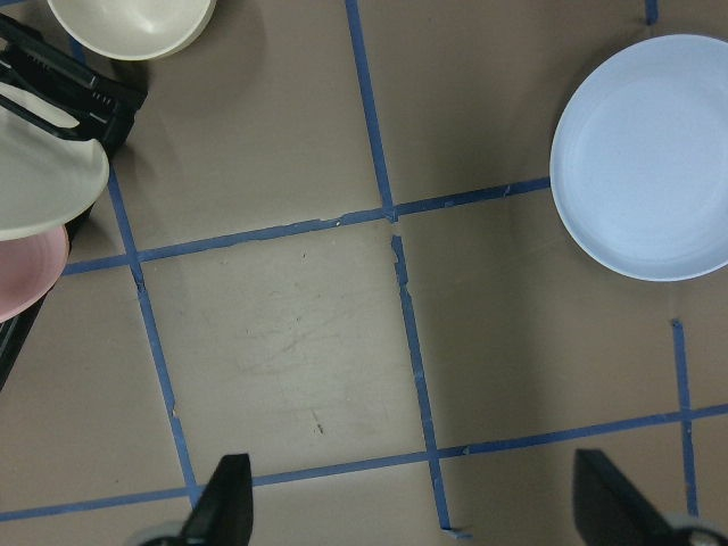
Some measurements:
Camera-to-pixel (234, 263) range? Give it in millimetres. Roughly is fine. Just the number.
487
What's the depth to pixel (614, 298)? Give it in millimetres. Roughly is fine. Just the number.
484
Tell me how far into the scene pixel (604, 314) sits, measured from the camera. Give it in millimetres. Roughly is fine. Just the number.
487
